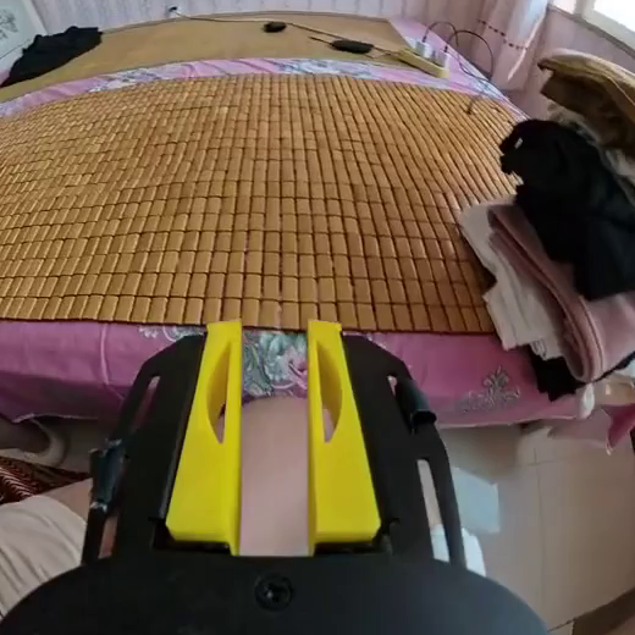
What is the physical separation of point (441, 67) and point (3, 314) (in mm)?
1567

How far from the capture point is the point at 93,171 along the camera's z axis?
2.105 feet

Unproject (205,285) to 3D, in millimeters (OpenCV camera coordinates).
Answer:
(-169, -50, 500)

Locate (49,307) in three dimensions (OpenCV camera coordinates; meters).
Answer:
(-0.432, -0.019, 0.446)

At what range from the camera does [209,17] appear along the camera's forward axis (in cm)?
147.9

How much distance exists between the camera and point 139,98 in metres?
0.853

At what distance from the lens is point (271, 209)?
1.961ft

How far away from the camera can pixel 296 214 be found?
597 mm

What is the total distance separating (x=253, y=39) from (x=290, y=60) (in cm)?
36.8

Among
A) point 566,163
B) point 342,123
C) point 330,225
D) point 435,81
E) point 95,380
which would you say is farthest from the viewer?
point 435,81

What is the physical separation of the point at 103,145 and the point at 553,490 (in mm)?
1790

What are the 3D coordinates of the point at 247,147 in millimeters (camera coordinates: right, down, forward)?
(-150, -384, 705)

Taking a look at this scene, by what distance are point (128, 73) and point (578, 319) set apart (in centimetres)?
152.7

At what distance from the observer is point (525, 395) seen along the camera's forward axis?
0.515m

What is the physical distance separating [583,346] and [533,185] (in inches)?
8.89

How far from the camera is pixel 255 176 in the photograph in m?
0.648

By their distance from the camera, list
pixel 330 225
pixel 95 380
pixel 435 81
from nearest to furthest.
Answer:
pixel 95 380, pixel 330 225, pixel 435 81

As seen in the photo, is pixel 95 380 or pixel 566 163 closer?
pixel 566 163

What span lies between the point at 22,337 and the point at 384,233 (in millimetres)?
642

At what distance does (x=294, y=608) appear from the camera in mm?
41

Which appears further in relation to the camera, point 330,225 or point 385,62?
point 385,62

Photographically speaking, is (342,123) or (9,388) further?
(342,123)

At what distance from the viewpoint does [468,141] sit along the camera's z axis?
2.738ft
